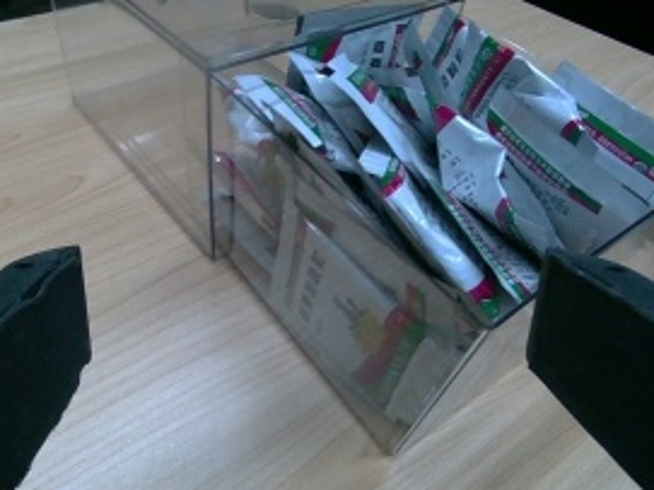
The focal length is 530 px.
Which one is closer up, the spot at <148, 117> or the spot at <61, 322>? Return JSON.

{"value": "spot at <61, 322>"}

Depth to the spot at <269, 312>, please. [centimetres] Return JSON.

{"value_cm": 25.4}

Is the gap between the camera and the spot at <20, 160> smaller than 70 cm? Return JSON.

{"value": true}

What's the distance between the spot at <61, 322> and the spot at <148, 117>, in centimetres? Return JSON.

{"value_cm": 19.6}

Find the distance between the spot at <20, 160> and the spot at <78, 343>. [centimetres] Return JSON.

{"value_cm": 26.9}

Camera-to-spot at <626, 126> range, in centimetres? Return JSON.

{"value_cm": 22.5}

Let me know whether the spot at <133, 341> is farther from the camera than 37 cm. Return JSON.

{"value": false}

Say whether the spot at <78, 343> is located less than 20 cm from the camera that shot this. Return JSON.

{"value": true}

